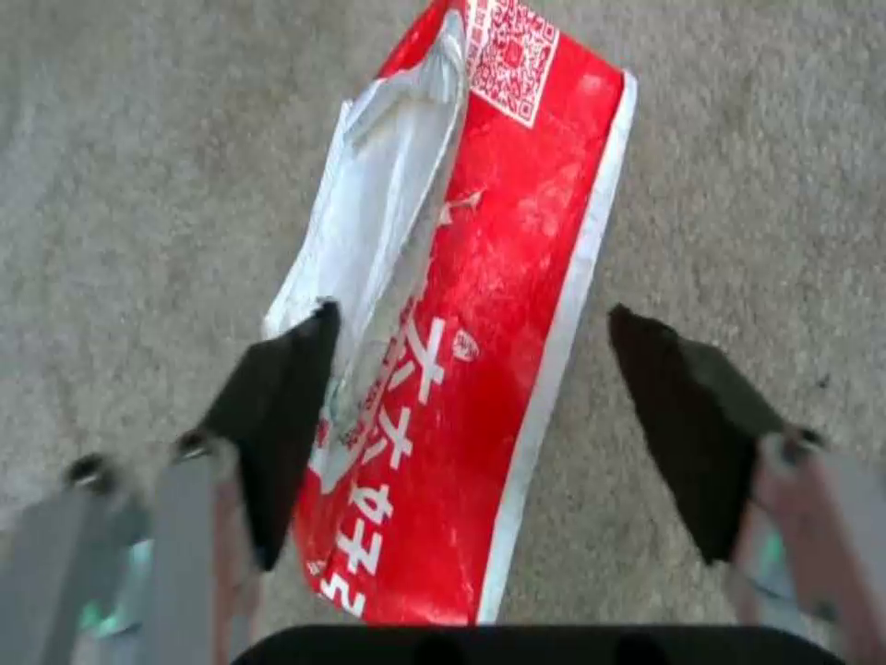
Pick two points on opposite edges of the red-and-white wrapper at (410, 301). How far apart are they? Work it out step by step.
Actual span ~ 9.8 cm
Opposite edges: (290, 268), (571, 347)
Span in pixels = sqrt((571 - 290)**2 + (347 - 268)**2) = 292 px
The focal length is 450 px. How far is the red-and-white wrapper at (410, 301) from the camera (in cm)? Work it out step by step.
Depth = focal length * actual span / span in pixels = 450 * 9.8 / 292 = 15.1 cm
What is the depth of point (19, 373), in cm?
16.7
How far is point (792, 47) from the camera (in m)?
0.16
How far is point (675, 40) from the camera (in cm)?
16.4
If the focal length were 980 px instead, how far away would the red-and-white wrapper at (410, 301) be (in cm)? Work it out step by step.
Depth = focal length * actual span / span in pixels = 980 * 9.8 / 292 = 32.9 cm
